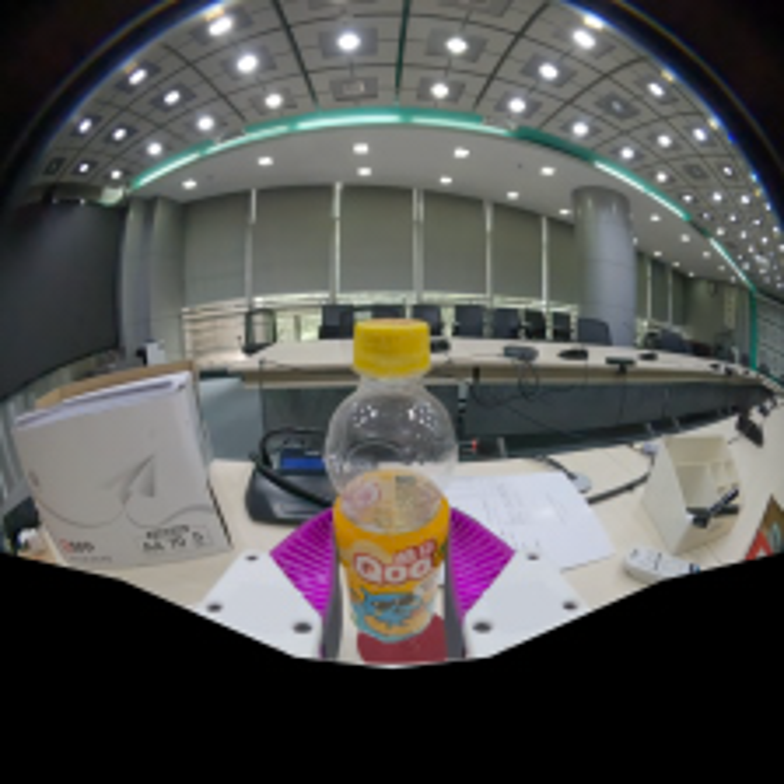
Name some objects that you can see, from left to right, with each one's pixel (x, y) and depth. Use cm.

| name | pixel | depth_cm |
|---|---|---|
| black office chair | [260, 327] | 438.1 |
| black office chair | [330, 327] | 426.8 |
| black office chair | [428, 313] | 477.5 |
| black office chair | [467, 320] | 474.0 |
| black office chair | [505, 323] | 489.1 |
| black office chair | [533, 323] | 525.5 |
| white paper sheet | [533, 512] | 38.1 |
| black office chair | [561, 323] | 533.8 |
| black office chair | [589, 330] | 281.9 |

